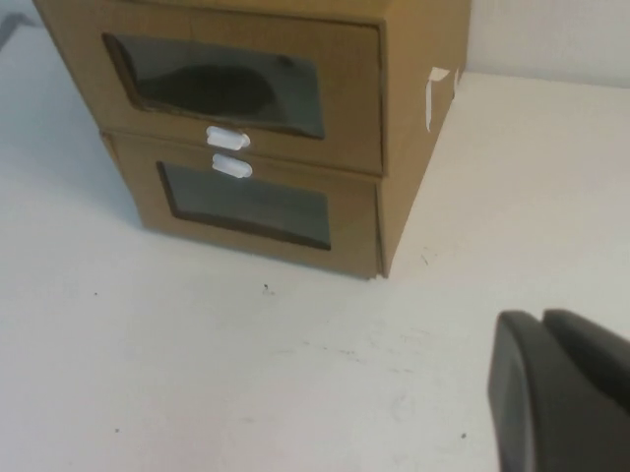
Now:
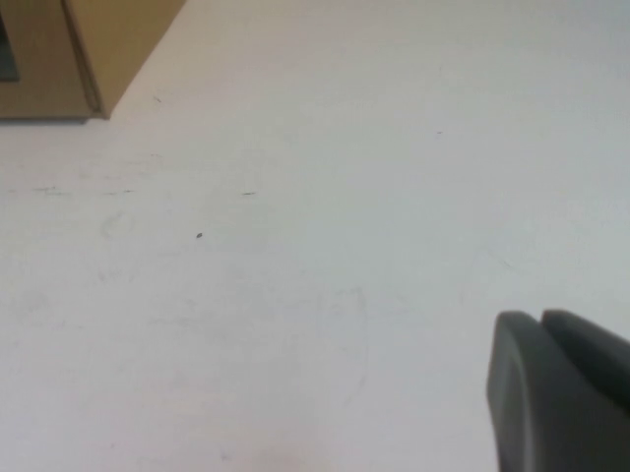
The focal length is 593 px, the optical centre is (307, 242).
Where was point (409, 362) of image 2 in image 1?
out of view
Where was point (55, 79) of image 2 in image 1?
[355, 254]
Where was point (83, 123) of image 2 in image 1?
[367, 279]
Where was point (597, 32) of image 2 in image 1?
out of view
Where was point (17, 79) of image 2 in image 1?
[329, 248]
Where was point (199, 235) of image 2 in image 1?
[463, 435]
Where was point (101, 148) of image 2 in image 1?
[384, 313]
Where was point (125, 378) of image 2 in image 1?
out of view
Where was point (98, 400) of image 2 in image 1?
out of view
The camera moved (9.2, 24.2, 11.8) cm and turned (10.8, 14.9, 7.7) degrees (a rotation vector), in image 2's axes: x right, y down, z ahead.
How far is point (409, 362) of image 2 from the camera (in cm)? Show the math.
Match in image 1: out of view, so can't triangulate
Estimated depth ≈ 27.3 cm
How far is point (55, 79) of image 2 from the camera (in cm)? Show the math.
Match in image 1: (355, 254)
Lens distortion: small
With the camera's turn undone = (355, 254) rotated by (-10.8, -14.9, -7.7) degrees = (208, 373)
Shift in y = 373 - 79 = 294 px
Pixels from centre = 373 - 242 = 131 px
Depth = (focal length · move down - pixels from centre · move ahead) / shift = (593 · 24.2 - 131 · 11.8) / 294 = (14350.6 - 1545.8) / 294 = 12804.8 / 294 = 43.6 cm
